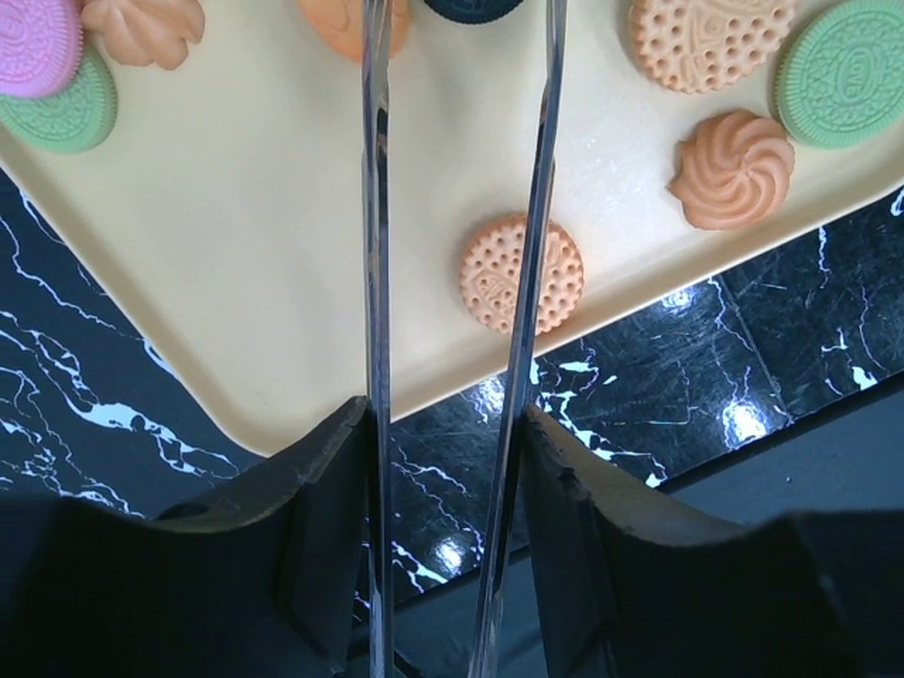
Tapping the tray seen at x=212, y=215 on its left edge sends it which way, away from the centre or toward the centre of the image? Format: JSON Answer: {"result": "toward the centre"}
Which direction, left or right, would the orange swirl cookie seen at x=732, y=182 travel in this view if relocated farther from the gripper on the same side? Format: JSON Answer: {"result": "right"}
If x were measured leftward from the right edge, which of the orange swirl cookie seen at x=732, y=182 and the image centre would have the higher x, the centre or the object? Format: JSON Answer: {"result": "the centre"}
